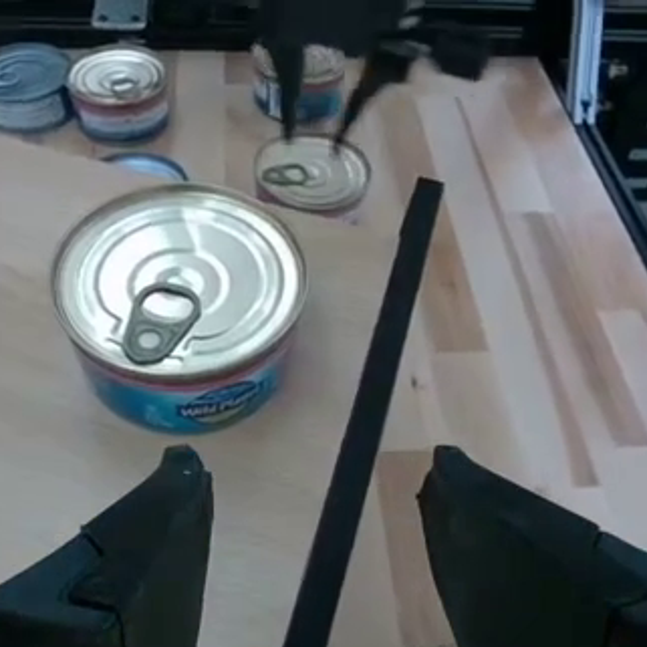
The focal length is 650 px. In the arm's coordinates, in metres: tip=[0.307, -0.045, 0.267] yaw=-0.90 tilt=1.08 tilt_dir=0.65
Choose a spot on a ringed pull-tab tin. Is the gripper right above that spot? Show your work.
Ringed pull-tab tin: at (156, 331)
Spot straight below the gripper: (284, 638)
Error right in the picture ≈ -0.039 m
Error up in the picture ≈ 0.088 m
Picture right, in the arm's axes = (cos(yaw), sin(yaw)) = (cos(-0.90), sin(-0.90)) = (0.622, -0.783)
Picture up, in the arm's axes = (-sin(yaw), cos(yaw)) = (0.783, 0.622)
Move = error right * picture right + error up * picture up = -0.039 * (0.622, -0.783) + 0.088 * (0.783, 0.622) = (0.045, 0.085) m
Target = tip + move = (0.307, -0.045) + (0.045, 0.085) = (0.352, 0.040) m
Distance to move = sqrt(0.045^2 + 0.085^2) = 0.096 m
Lined up (within 0.02 m)? 0.096 >= 0.02, so no
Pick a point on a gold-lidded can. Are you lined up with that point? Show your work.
Gold-lidded can: at (313, 178)
Spot straight below the gripper: (284, 638)
Error right in the picture ≈ 0.043 m
Error up in the picture ≈ 0.382 m
Picture right, in the arm's axes = (cos(yaw), sin(yaw)) = (cos(-0.90), sin(-0.90)) = (0.622, -0.783)
Picture up, in the arm's axes = (-sin(yaw), cos(yaw)) = (0.783, 0.622)
Move = error right * picture right + error up * picture up = 0.043 * (0.622, -0.783) + 0.382 * (0.783, 0.622) = (0.326, 0.204) m
Target = tip + move = (0.307, -0.045) + (0.326, 0.204) = (0.633, 0.159) m
Distance to move = sqrt(0.326^2 + 0.204^2) = 0.385 m
Lined up (within 0.02 m)? 0.385 >= 0.02, so no
